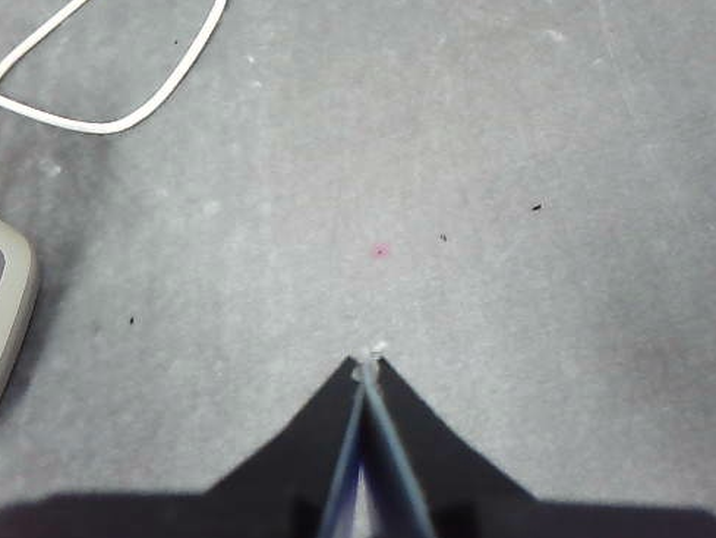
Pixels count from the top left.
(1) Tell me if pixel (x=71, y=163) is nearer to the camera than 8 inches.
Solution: No
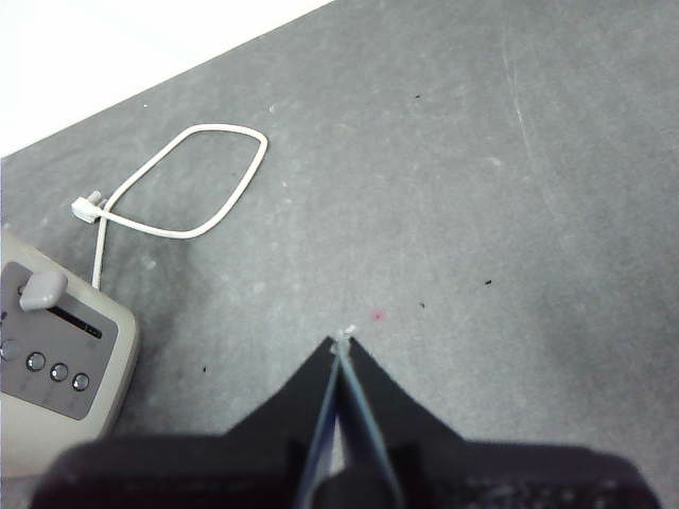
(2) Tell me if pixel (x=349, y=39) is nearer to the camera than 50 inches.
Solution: Yes
